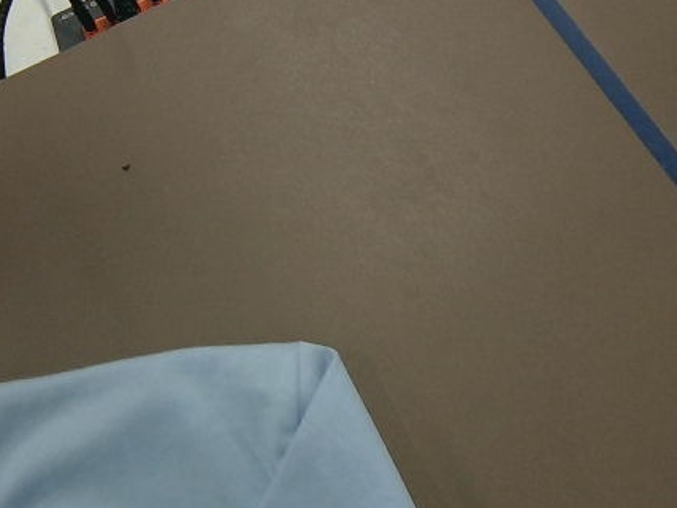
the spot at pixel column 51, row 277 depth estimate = 32 cm
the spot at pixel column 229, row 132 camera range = 34 cm
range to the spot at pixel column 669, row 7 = 33 cm
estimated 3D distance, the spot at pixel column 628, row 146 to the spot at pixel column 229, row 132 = 18 cm
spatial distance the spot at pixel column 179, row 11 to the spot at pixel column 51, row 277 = 15 cm
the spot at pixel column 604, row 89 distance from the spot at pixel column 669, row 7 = 6 cm
